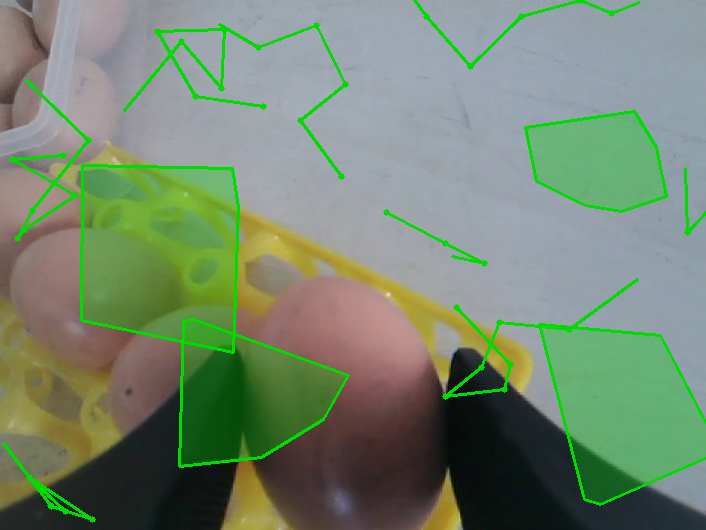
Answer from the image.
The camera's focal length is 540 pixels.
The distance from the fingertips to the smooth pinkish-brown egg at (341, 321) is two centimetres.
